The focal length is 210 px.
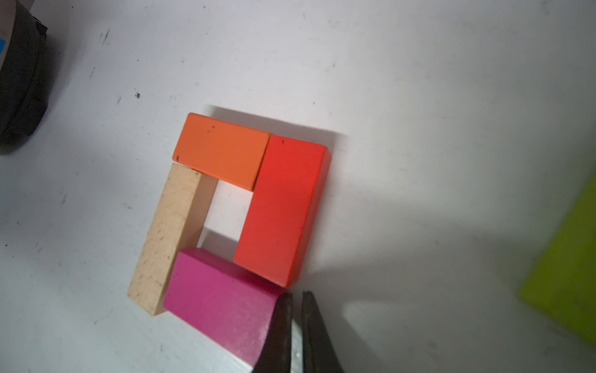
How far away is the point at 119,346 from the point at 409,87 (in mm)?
219

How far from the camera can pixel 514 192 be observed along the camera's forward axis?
8.0 centimetres

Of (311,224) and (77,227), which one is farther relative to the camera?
(77,227)

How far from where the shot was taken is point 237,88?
0.442 feet

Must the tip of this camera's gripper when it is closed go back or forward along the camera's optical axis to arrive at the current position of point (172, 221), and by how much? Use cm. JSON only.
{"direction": "forward", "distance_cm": 2.3}

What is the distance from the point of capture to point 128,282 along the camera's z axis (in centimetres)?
13.9

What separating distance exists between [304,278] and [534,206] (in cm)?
9.5

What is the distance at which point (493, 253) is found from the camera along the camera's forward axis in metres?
0.08

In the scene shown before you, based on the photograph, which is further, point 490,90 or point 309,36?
point 309,36

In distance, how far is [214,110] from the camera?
0.14 metres

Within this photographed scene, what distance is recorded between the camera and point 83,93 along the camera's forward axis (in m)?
0.20

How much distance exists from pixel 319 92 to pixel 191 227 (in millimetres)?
101

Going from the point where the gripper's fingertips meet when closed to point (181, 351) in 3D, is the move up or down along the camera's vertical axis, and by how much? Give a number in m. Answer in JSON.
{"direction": "down", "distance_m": 0.037}

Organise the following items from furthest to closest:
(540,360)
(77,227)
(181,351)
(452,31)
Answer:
1. (77,227)
2. (181,351)
3. (452,31)
4. (540,360)

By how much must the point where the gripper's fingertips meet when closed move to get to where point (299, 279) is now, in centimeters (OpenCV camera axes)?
(0.1, -0.7, 0.7)

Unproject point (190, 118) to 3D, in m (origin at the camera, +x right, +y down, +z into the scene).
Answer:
(-0.063, -0.036, 0.125)

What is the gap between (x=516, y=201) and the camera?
79mm

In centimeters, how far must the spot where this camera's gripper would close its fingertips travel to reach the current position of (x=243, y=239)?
3.7

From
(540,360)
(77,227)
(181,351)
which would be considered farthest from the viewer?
(77,227)

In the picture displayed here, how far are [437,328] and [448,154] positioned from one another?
65 millimetres

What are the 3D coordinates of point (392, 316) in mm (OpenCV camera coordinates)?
(40, 51, 87)

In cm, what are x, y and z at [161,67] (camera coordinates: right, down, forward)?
(-10.7, -8.7, 16.6)

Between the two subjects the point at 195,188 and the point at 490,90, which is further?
the point at 195,188

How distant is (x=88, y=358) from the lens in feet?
0.46

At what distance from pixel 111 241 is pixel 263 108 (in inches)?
5.57

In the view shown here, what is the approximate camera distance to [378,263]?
0.09m

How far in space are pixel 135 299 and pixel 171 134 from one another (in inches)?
3.87
